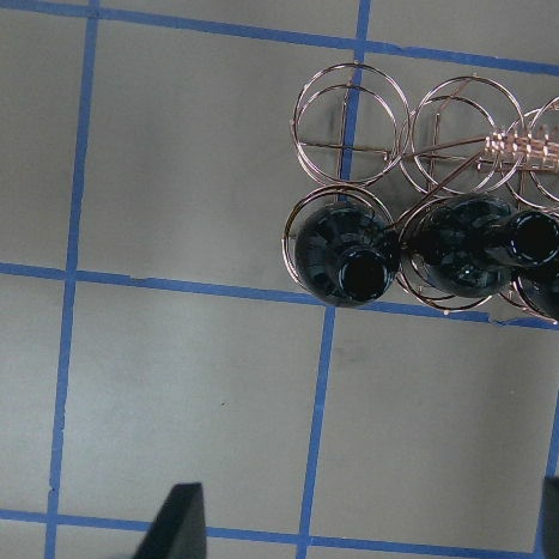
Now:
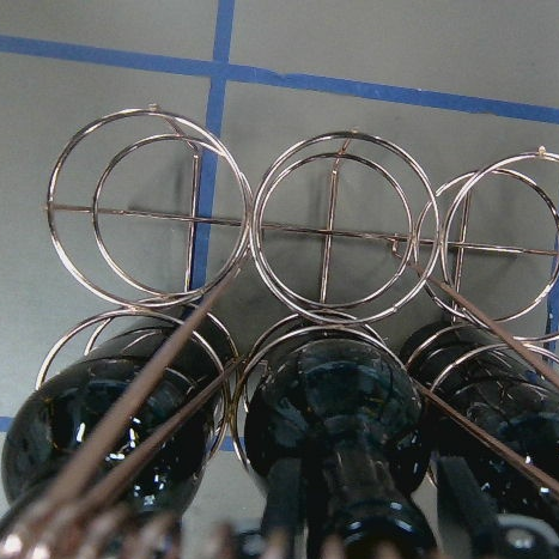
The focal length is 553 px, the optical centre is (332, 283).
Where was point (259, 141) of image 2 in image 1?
[386, 94]
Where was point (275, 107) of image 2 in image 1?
[398, 70]
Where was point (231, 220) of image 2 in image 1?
[368, 148]
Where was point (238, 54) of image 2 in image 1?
[373, 34]
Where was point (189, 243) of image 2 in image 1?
[338, 164]
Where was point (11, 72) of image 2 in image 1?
[220, 47]
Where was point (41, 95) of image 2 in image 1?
[240, 62]
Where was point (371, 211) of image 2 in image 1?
[463, 141]
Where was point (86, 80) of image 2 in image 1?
[271, 52]
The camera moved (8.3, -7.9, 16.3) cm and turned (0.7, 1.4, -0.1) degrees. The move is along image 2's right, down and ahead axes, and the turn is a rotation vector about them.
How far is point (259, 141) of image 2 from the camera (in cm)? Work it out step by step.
Same point in image 1: (386, 94)
Lens distortion: small
With the camera's turn undone = (386, 94) rotated by (-0.7, -1.4, 0.1) degrees = (373, 102)
Disparity in x = 373 - 259 = 114 px
Pixels from centre = 373 - 332 = 41 px
Depth = (focal length · move right - pixels from centre · move ahead) / disparity = (553 · 8.3 - 41 · 16.3) / 114 = (4589.9 - 668.3) / 114 = 3921.6 / 114 = 34.4 cm
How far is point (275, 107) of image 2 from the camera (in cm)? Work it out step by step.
Same point in image 1: (398, 70)
Lens distortion: small
With the camera's turn undone = (398, 70) rotated by (-0.7, -1.4, 0.1) degrees = (384, 78)
Disparity in x = 384 - 275 = 109 px
Pixels from centre = 384 - 332 = 52 px
Depth = (focal length · move right - pixels from centre · move ahead) / disparity = (553 · 8.3 - 52 · 16.3) / 109 = (4589.9 - 847.6) / 109 = 3742.3 / 109 = 34.3 cm
